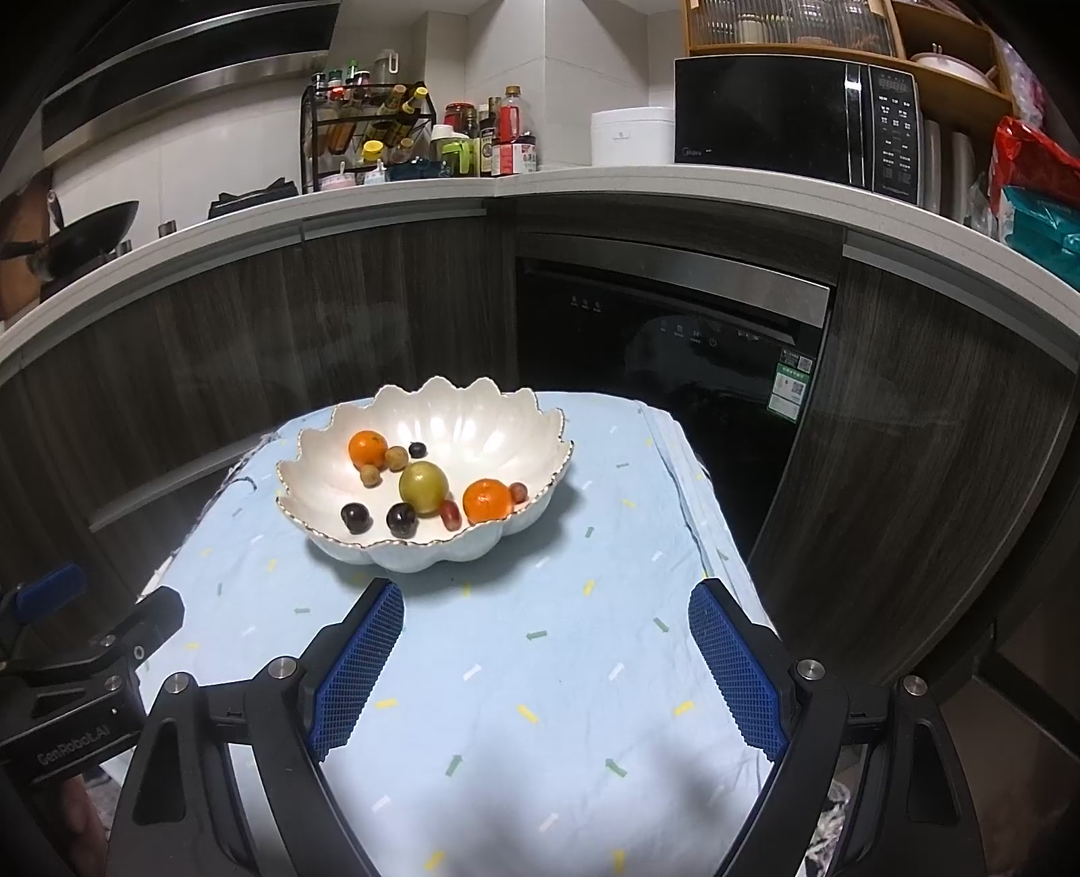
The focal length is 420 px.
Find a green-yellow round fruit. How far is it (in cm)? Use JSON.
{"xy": [422, 486], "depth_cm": 36.4}
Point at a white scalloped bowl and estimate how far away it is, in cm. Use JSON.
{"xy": [473, 419], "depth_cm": 47.8}
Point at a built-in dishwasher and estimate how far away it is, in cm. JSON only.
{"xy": [676, 351], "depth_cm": 55.5}
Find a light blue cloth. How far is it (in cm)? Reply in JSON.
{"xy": [541, 675], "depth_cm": 25.5}
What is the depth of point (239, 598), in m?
0.287
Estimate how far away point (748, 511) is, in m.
0.551
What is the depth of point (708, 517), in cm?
37.6
